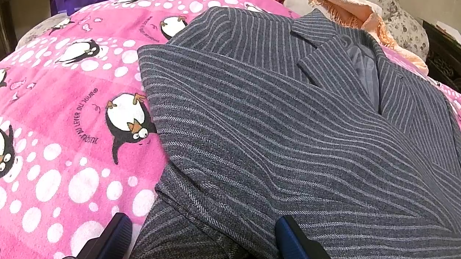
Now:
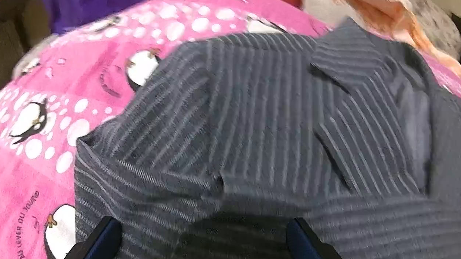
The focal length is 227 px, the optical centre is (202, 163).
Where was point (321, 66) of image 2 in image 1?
[297, 32]
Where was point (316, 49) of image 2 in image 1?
[294, 23]
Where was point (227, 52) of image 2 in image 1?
[240, 16]
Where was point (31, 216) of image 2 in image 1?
[90, 104]
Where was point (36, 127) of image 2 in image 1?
[90, 53]
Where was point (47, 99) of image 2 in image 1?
[93, 40]
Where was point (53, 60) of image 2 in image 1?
[88, 19]
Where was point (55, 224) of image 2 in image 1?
[115, 106]
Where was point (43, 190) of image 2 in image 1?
[101, 87]
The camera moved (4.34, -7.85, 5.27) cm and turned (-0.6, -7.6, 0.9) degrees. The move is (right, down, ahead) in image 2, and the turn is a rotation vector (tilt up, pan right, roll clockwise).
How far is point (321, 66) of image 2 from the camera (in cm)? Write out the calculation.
In image 1: (297, 32)
Lens distortion: too large to triangulate
Depth: about 13.2 cm
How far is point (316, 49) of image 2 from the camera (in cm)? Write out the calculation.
In image 1: (294, 23)
Lens distortion: too large to triangulate
Depth: about 13.8 cm
